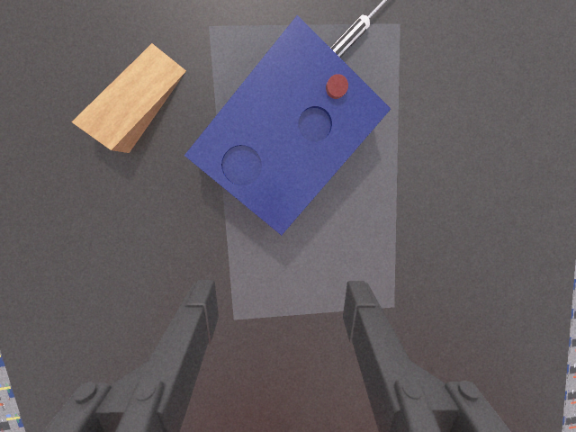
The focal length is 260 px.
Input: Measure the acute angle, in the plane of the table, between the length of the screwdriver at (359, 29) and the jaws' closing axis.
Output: 46 degrees
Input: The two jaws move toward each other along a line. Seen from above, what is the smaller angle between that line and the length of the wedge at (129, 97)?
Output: 53 degrees
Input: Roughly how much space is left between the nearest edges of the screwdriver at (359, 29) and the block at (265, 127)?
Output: 15 mm
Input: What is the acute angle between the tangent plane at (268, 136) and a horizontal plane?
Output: 0 degrees
